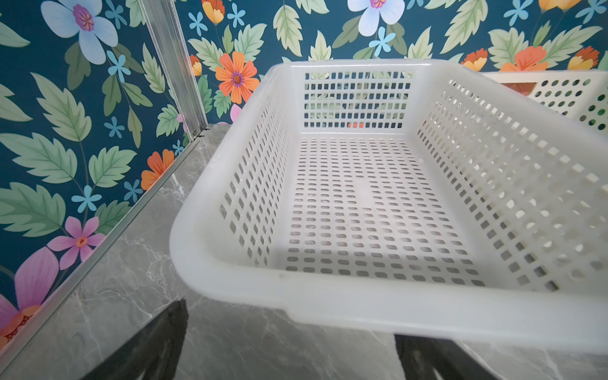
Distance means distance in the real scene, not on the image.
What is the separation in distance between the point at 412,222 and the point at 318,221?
103 millimetres

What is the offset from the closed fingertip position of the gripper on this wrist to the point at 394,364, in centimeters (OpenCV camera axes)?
(7.1, 6.5, 5.5)

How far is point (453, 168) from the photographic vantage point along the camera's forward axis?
0.25 meters

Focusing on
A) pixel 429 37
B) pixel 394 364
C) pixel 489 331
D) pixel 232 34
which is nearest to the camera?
pixel 489 331

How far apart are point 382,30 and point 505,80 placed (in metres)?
0.22

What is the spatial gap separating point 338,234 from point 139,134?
363 mm

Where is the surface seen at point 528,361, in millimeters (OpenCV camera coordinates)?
(165, 111, 149)

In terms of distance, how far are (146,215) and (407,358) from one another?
293 mm

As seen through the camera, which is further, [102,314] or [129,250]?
[129,250]

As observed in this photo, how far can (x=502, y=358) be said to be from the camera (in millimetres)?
150

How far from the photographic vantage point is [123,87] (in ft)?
1.08

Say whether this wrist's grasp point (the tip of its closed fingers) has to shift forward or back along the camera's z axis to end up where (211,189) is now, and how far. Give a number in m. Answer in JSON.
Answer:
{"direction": "forward", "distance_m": 0.027}

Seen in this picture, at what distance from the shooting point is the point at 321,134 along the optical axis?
1.288 feet

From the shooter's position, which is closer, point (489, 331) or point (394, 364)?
point (489, 331)

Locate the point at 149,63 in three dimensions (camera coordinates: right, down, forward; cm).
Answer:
(-25.5, -21.1, 37.4)

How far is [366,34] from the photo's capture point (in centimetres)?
35.0

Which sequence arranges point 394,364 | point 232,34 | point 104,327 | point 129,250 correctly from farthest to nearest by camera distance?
point 232,34, point 129,250, point 104,327, point 394,364

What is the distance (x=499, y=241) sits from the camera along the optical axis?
7.28 inches

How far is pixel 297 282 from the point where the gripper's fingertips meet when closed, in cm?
2.1

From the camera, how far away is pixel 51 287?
0.25 m

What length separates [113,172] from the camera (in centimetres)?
32.0

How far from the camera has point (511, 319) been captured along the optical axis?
0.07 meters

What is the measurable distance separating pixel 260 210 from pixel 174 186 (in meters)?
0.18

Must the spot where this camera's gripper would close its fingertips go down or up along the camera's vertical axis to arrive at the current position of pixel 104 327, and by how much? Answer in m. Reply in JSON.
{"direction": "down", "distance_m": 0.055}

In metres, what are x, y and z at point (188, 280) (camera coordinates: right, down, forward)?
(-0.043, 0.034, 0.086)

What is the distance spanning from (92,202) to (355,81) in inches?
16.65

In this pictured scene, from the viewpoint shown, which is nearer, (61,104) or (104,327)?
(104,327)
